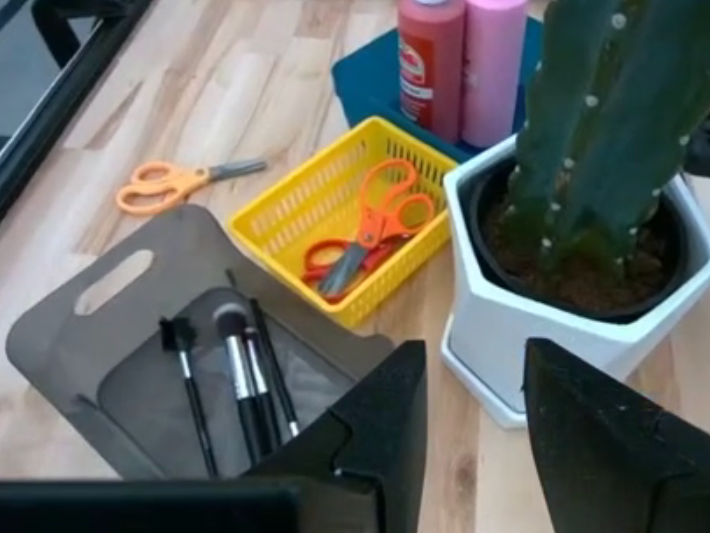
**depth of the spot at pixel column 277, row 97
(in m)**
0.579 m

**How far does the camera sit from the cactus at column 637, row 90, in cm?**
18.0 cm

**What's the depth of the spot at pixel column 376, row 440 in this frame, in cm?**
6.6 cm

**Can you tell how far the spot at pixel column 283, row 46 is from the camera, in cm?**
63.0 cm

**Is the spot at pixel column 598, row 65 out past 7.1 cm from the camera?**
yep

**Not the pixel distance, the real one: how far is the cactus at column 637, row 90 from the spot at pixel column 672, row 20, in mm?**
26 mm

